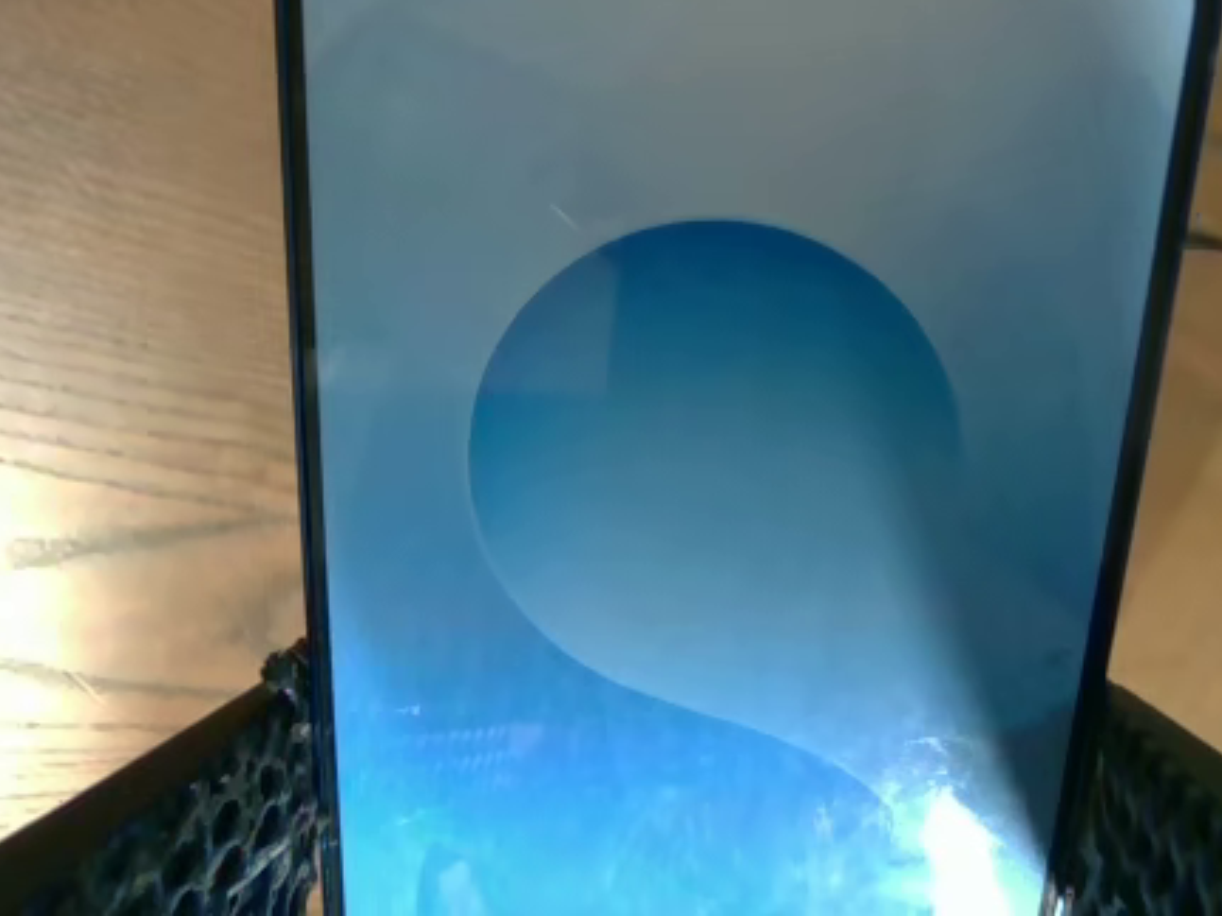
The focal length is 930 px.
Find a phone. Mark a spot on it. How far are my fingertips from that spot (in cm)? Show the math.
Where the fingertips would meet: at (695, 732), depth ≈ 9.5 cm
Phone: at (738, 154), depth ≈ 7.2 cm
Ahead = object depth - fingertip depth = 7.2 - 9.5 = -2.3 cm
Right of the fingertips ≈ 0.4 cm
Down from the fingertips ≈ -5.3 cm
Distance = sqrt(ahead^2 + right^2 + down^2) = sqrt((-2.3)^2 + 0.4^2 + (-5.3)^2) = 5.8 cm
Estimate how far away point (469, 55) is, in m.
0.07
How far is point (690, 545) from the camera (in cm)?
8.0
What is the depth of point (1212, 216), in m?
0.69
